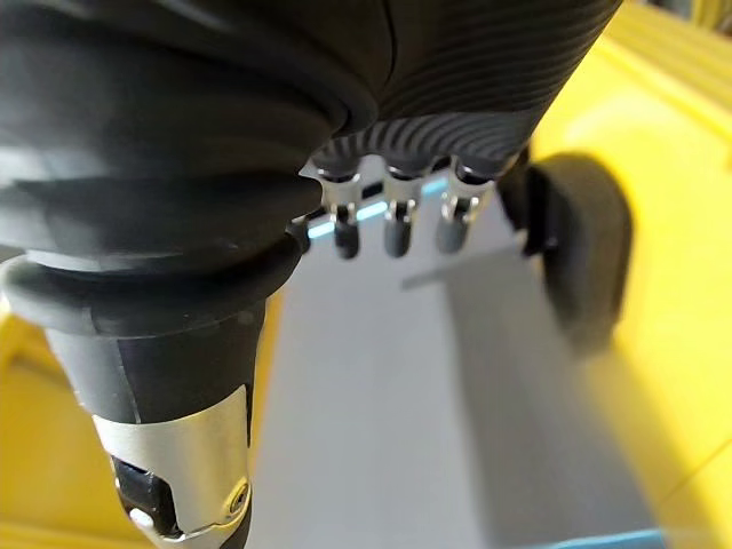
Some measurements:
Q1. What depth would a depth sensor at the camera report for the spot at (193, 475)?
A1. It's roughly 9.3cm from the lens.

Q2. i need the depth for the spot at (166, 356)
A2. The depth is 6.9cm.

Q3. What is the distance between the camera and the spot at (241, 470)?
A3. The camera is 10.4cm from the spot at (241, 470).

Q4. distance camera the spot at (271, 200)
A4. Estimated at 6.2cm.

Q5. Need depth of the spot at (124, 312) from the camera.
A5. 5.7cm.

Q6. depth from camera for the spot at (224, 479)
A6. 10.0cm or so.

Q7. The spot at (64, 273) — depth?
A7. 5.5cm, roughly.

